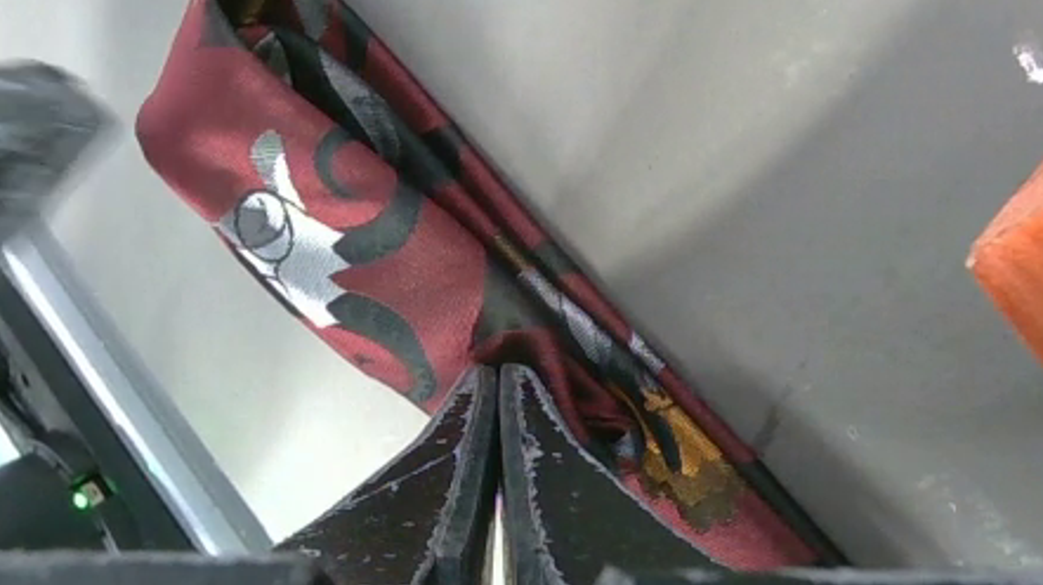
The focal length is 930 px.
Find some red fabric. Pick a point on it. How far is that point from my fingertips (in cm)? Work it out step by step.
Where the fingertips would meet: at (498, 388), depth ≈ 14.9 cm
Red fabric: at (289, 126), depth ≈ 14.7 cm
Ahead = object depth − fingertip depth = 14.7 − 14.9 = -0.2 cm
Right of the fingertips ≈ -3.3 cm
Down from the fingertips ≈ -4.2 cm
Total distance = √(ahead² + right² + down²) = √((-0.2)² + (-3.3)² + (-4.2)²) = 5.3 cm
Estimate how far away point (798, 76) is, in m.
0.112
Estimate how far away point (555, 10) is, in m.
0.131
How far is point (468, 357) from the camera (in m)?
0.145
